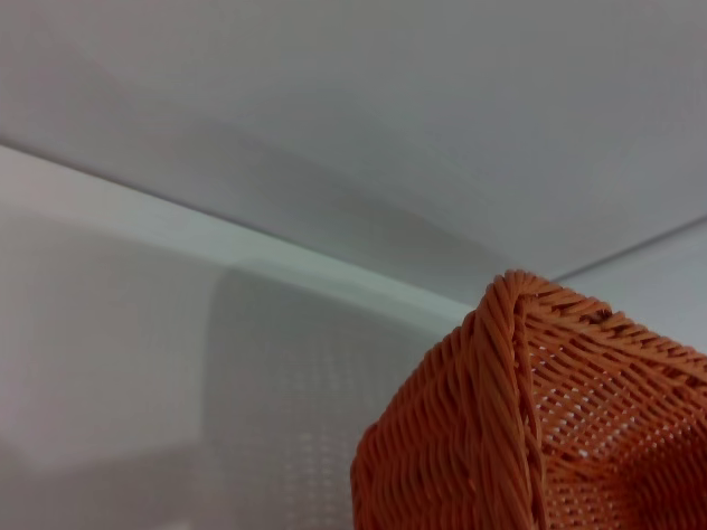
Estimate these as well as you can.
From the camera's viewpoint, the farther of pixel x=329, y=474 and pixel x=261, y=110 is pixel x=329, y=474.
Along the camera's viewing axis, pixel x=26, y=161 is 27.9 centimeters out.
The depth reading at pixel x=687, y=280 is 46.6 centimeters.
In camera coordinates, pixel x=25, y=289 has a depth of 25.8 centimeters.
